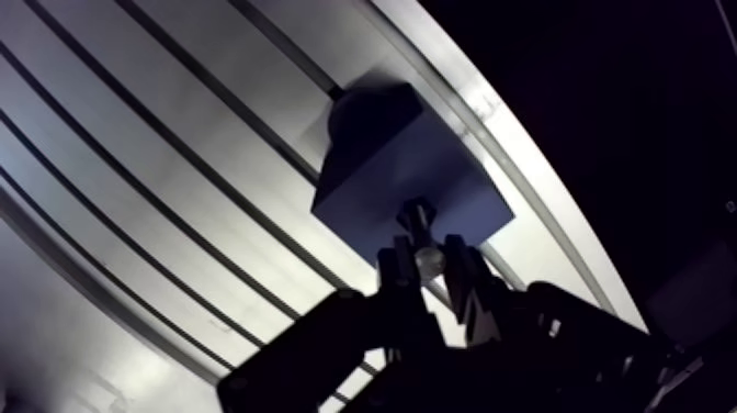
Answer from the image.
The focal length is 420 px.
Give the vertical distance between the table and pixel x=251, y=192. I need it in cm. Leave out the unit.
0.0

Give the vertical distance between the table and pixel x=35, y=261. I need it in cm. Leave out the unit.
1.5

